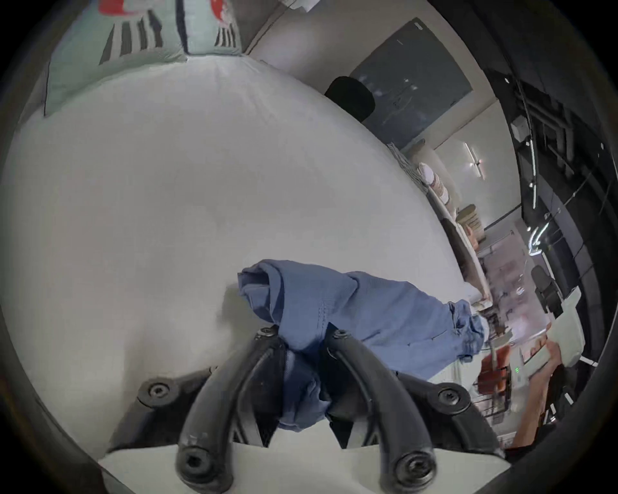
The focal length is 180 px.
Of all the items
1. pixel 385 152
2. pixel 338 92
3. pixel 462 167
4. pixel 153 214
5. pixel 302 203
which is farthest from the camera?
pixel 462 167

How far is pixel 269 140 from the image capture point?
0.244 meters

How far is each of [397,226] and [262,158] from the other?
0.312 m

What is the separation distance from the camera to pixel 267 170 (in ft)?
0.683

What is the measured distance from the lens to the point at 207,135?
176 millimetres

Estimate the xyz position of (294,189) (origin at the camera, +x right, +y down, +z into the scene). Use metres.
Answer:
(-0.019, -0.071, 0.220)

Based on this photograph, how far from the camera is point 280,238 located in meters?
0.172

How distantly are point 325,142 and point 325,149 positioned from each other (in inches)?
1.47

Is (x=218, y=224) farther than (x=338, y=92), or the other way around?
(x=338, y=92)

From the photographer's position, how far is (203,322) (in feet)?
0.337

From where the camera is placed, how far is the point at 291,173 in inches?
9.17

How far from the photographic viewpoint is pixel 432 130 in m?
2.124

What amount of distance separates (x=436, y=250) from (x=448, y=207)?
305.7 centimetres

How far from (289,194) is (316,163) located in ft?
0.386

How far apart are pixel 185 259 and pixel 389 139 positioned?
10.471ft

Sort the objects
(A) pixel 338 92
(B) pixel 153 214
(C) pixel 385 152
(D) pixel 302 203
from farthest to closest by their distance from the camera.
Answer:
(A) pixel 338 92
(C) pixel 385 152
(D) pixel 302 203
(B) pixel 153 214

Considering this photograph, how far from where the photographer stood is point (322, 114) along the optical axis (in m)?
0.525

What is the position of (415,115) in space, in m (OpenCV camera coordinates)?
(1.608, -1.992, 2.004)

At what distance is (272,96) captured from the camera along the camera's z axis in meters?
0.368

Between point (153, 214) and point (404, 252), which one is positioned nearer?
point (153, 214)

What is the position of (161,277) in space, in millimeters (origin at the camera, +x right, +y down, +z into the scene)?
(-102, 21, 97)

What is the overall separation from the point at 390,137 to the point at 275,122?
2.917m

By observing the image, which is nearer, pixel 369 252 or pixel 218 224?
pixel 218 224
